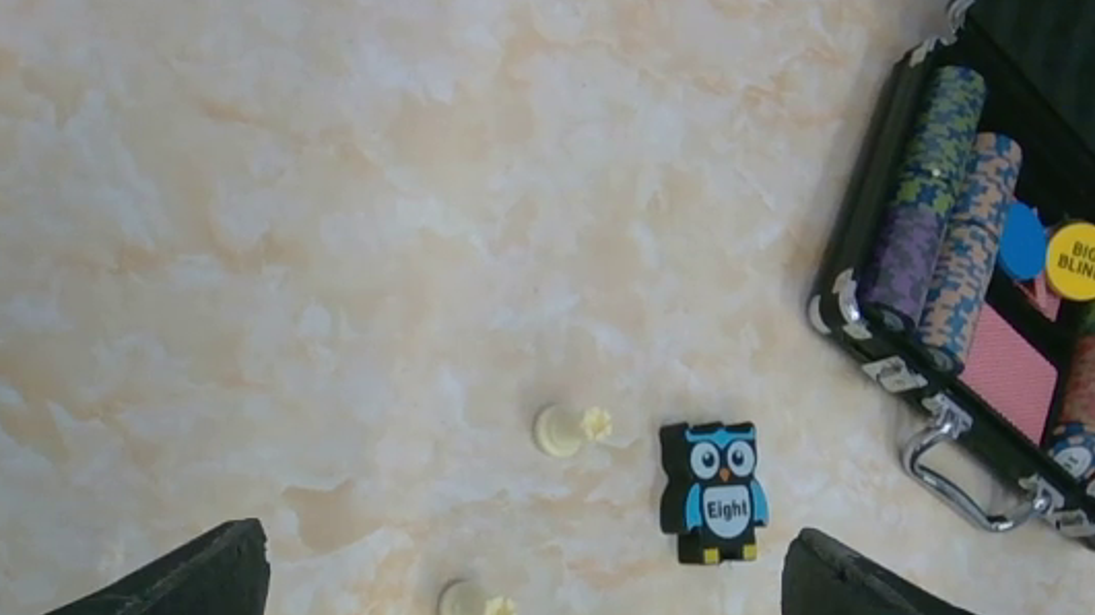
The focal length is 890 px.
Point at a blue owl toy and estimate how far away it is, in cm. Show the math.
Position in the image: (710, 506)
Endpoints: (714, 424), (714, 564)
Apparent size = 564 - 424 = 140 px
Actual size ≈ 6.8 cm
Distance = focal length * actual size / apparent size = 890 * 6.8 / 140 = 43.2 cm
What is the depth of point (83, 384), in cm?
32.6
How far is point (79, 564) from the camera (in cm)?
32.0
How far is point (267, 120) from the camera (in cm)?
37.0
